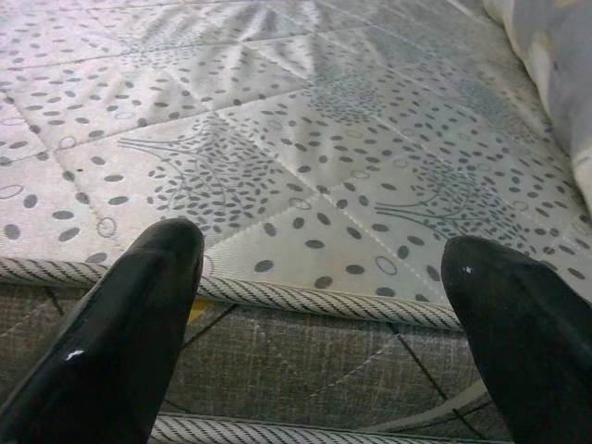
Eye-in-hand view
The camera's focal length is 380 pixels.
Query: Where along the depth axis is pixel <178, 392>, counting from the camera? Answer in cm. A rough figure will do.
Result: 16
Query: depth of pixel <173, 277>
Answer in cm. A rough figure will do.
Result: 8
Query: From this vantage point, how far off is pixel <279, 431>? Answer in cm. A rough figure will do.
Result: 18
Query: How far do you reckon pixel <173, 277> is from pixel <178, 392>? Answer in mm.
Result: 109
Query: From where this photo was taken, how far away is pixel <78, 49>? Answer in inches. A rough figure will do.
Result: 11
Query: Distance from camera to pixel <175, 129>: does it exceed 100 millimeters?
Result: yes
